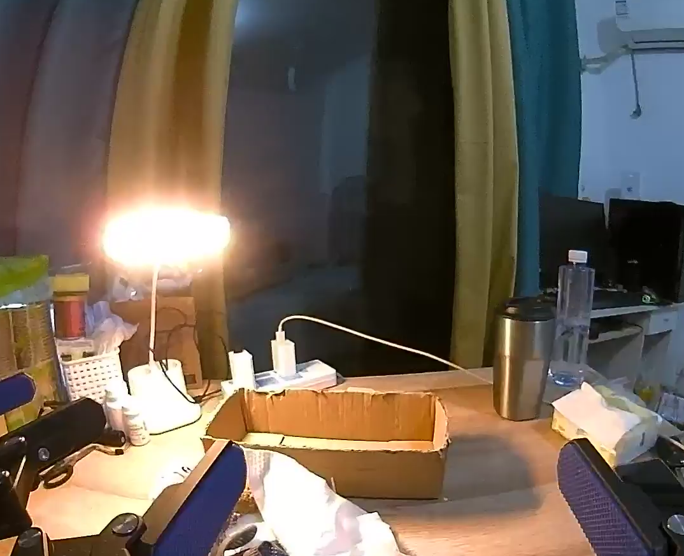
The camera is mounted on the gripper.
How far away does the spot at pixel (602, 258) sit from the point where this was shot? (Unit: cm) Number only.
153.9
In this picture, how far from the camera is the steel tumbler? (Unit: cm) Number only.
46.8
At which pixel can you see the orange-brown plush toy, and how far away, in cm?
Not in this picture.
Find a tissue box. Give the pixel, then the depth in cm.
(605, 421), 35.6 cm
The spot at pixel (125, 454) is how far from the spot at pixel (515, 390)? (Unit: cm) Number only.
54.5
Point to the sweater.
Not in the image.
